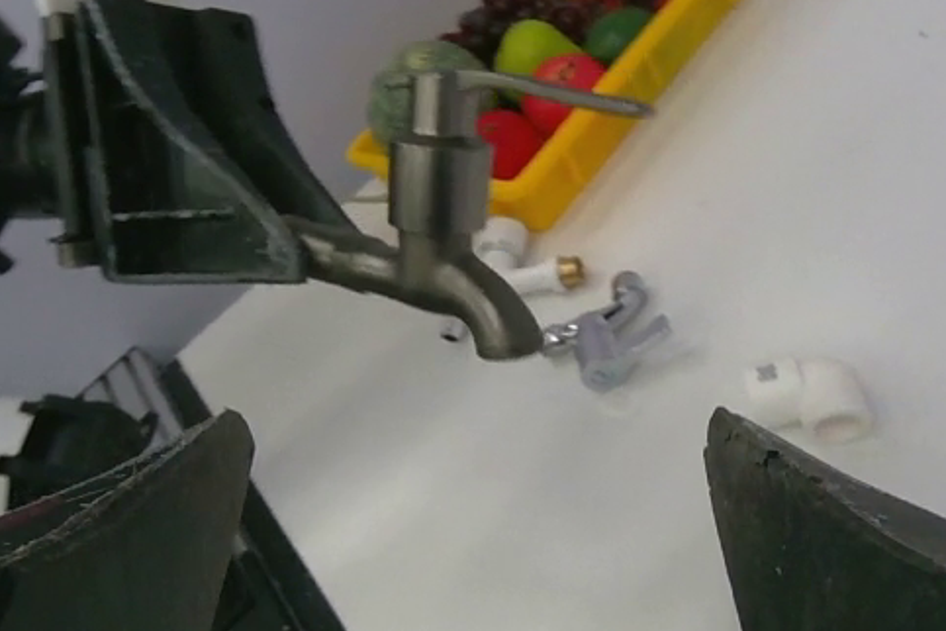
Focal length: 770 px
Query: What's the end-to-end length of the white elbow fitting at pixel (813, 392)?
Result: 5.9 cm or so.
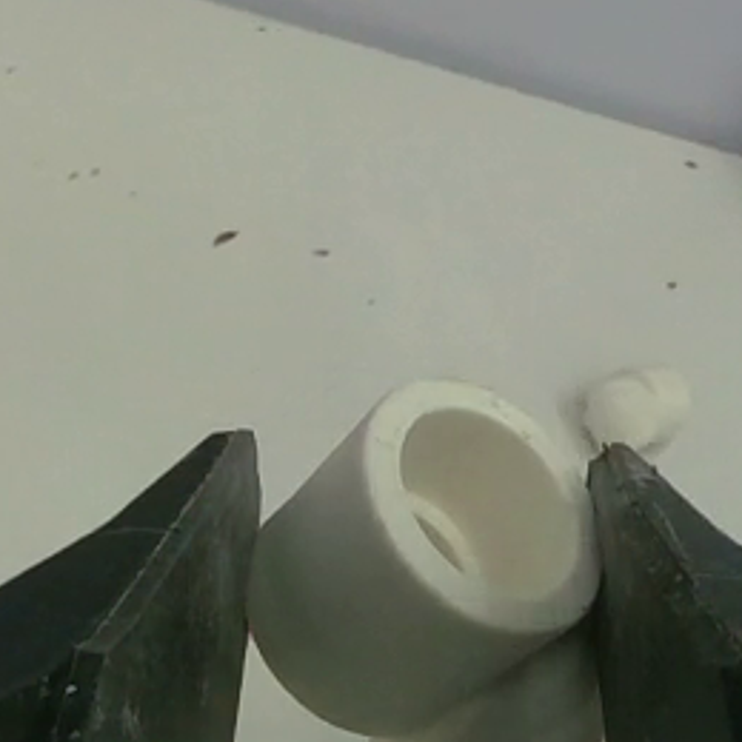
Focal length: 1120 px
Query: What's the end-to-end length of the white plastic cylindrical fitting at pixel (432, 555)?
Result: 4.4 cm or so.
